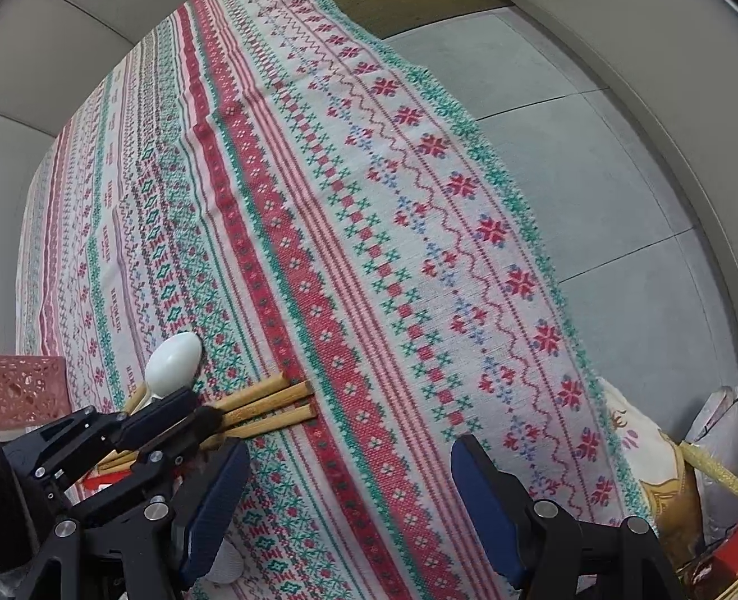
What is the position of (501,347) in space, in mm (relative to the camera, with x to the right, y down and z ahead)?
(62, 21, 152)

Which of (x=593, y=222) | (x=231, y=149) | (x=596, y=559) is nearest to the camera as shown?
(x=596, y=559)

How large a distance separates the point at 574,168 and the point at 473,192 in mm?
436

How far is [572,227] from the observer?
1.484 ft

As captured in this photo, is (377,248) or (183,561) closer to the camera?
(183,561)

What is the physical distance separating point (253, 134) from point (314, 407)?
0.188 metres

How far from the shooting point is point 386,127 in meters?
0.187

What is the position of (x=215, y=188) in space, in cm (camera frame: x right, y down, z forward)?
(-10.5, -8.1, 21.7)

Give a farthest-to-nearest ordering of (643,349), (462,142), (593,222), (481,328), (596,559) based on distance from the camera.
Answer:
(593,222)
(643,349)
(462,142)
(481,328)
(596,559)

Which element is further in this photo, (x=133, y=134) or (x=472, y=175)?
(x=133, y=134)

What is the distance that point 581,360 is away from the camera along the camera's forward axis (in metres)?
0.152

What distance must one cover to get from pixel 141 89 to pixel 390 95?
344 mm

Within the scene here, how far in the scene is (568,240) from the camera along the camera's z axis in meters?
0.453

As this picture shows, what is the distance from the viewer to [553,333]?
0.488 feet

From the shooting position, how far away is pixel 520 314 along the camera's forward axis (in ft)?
0.497

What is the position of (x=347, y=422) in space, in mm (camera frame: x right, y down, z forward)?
(-11, 62, 167)

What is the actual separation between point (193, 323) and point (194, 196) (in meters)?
0.093

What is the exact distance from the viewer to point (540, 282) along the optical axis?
0.157 m

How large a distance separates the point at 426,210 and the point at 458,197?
18 mm

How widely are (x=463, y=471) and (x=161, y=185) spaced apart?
0.949 ft

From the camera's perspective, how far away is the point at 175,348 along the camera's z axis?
0.191 metres

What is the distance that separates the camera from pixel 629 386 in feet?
1.285

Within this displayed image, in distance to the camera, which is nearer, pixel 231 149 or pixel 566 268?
pixel 231 149
